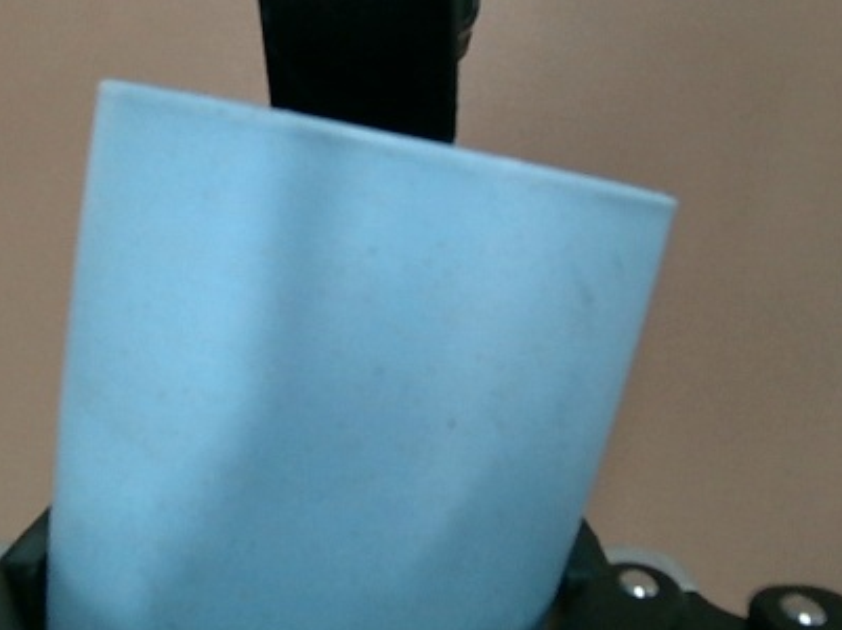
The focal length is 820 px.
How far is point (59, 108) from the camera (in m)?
0.592
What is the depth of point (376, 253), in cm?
8.2
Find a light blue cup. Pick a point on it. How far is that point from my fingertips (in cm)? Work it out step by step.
Where the fingertips would meet: at (318, 516), depth ≈ 16.4 cm
Light blue cup: at (351, 341), depth ≈ 8.4 cm
Forward = object depth − fingertip depth = 8.4 − 16.4 = -8.0 cm
Right of the fingertips ≈ 0.8 cm
Down from the fingertips ≈ -4.9 cm
Distance = √(forward² + right² + down²) = √((-8.0)² + 0.8² + (-4.9)²) = 9.4 cm
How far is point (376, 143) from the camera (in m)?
0.080
